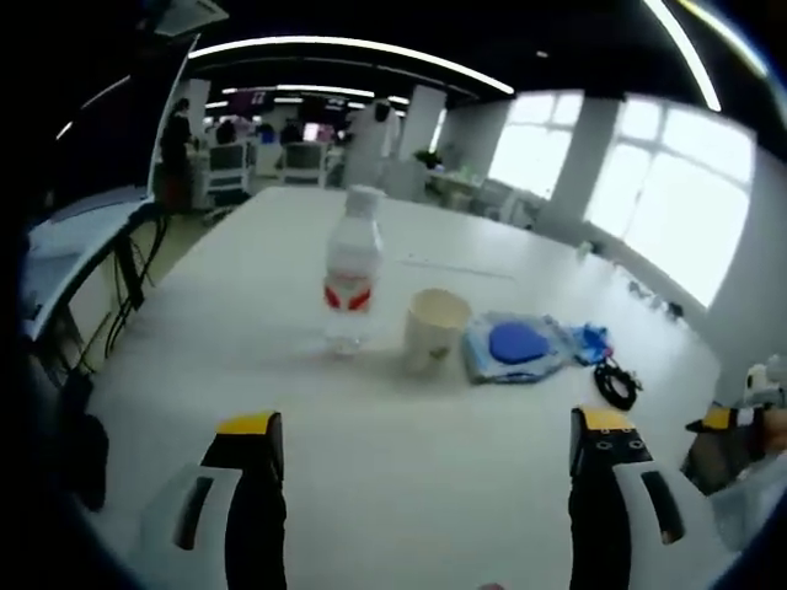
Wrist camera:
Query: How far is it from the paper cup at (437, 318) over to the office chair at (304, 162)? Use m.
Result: 2.541 meters.
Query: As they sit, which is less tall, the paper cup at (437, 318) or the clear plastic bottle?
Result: The paper cup.
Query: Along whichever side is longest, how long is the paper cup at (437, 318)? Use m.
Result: 0.096 meters.
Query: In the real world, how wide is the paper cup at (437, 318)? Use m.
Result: 0.055 meters.
